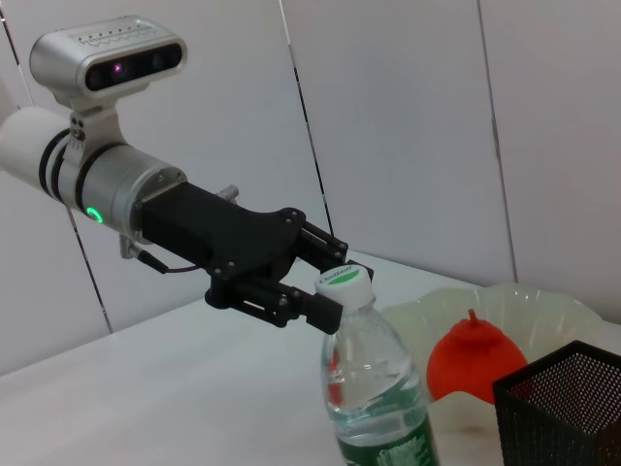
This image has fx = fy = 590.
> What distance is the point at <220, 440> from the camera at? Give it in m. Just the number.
0.551
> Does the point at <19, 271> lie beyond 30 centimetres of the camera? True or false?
True
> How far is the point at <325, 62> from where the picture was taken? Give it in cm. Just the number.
89.8
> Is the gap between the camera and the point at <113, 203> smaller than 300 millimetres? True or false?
False
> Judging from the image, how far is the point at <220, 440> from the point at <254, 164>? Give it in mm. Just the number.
516
